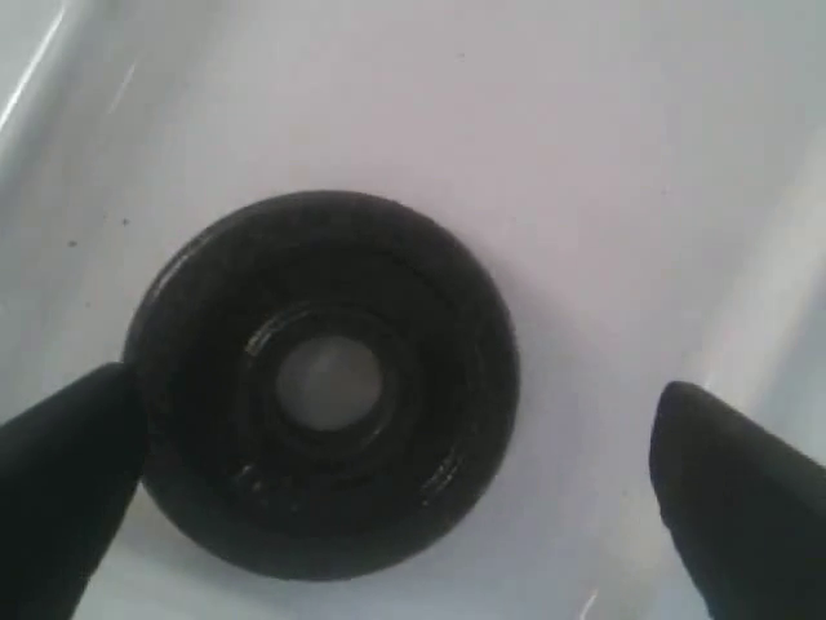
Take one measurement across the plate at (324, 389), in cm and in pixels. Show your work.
Physical size ≈ 8.7 cm
Edge pixels: (295, 194), (354, 577)
Size in pixels = √((354 − 295)² + (577 − 194)²) = 388 px
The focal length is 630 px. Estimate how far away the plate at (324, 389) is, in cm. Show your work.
Depth = focal length × physical size / size in pixels = 630 × 8.7 / 388 = 14.1 cm
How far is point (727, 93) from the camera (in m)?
0.173
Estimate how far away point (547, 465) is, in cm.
16.5
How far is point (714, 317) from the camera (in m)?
0.173
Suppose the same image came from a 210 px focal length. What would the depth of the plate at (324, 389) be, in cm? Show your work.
Depth = focal length × physical size / size in pixels = 210 × 8.7 / 388 = 4.7 cm
